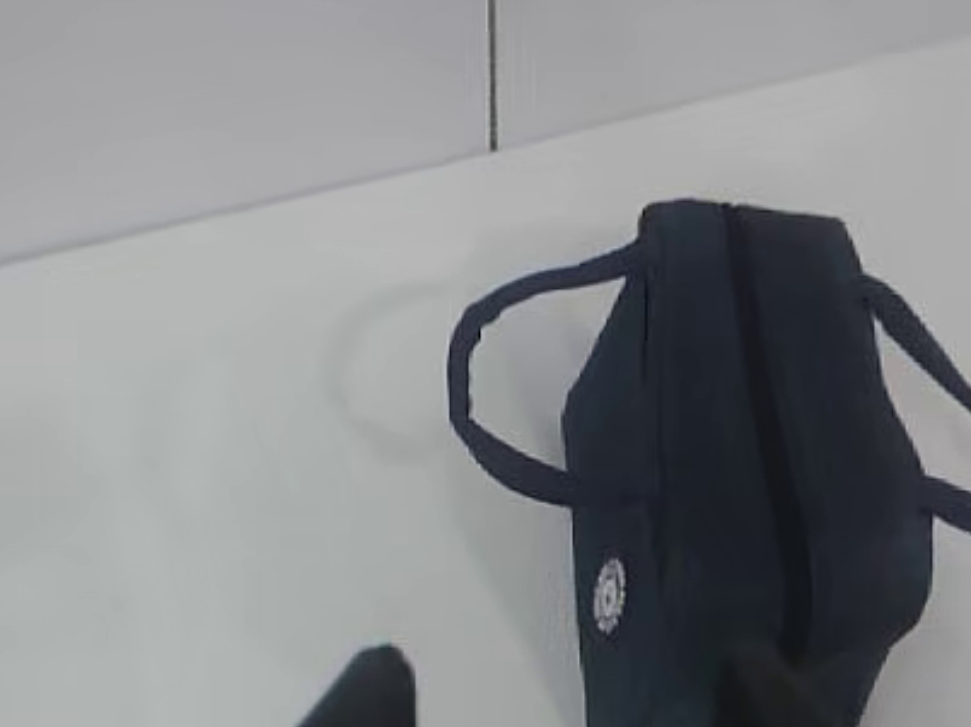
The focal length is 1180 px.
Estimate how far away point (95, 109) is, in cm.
69.0
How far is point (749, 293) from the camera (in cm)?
52.5
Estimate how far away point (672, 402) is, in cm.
49.3
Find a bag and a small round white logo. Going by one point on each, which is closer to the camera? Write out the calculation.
Bag: pixel (747, 484), depth ≈ 46.9 cm
Small round white logo: pixel (612, 592), depth ≈ 53.6 cm
Depths: 46.9 < 53.6
Closer: bag
